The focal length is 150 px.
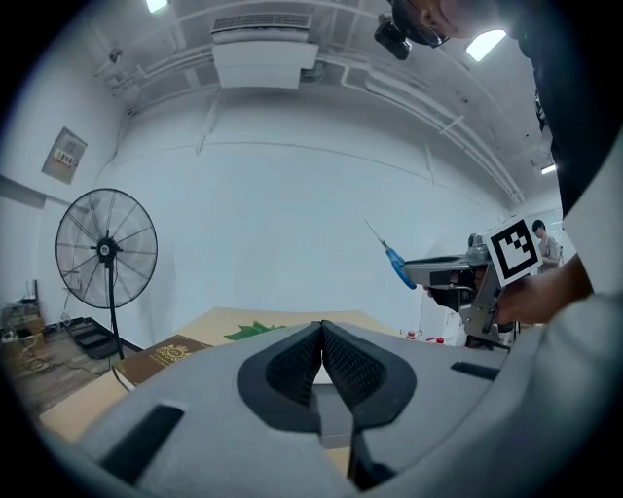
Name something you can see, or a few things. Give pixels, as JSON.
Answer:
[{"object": "raised scissors", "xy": [395, 260]}]

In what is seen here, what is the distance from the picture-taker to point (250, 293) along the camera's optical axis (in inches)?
38.70

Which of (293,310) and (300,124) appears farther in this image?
(300,124)

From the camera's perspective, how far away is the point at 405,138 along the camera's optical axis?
1.434 metres

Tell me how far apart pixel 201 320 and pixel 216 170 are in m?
1.139

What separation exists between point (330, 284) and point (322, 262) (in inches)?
7.04

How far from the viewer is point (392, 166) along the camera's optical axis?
1.323 metres

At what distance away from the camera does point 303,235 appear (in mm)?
1089

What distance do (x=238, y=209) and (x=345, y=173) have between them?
94.1 centimetres

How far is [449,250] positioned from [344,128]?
179.7 centimetres

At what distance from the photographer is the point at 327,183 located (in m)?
1.168

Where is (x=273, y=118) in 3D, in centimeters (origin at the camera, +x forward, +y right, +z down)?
(115.8, -41.0, -132.3)

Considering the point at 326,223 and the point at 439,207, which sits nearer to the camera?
the point at 326,223

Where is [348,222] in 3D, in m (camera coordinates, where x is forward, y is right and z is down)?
(1.161, 0.275, -0.222)

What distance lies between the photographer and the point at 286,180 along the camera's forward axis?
1.112 metres

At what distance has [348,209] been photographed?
1174 mm

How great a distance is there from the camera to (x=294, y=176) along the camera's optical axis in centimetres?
112.6
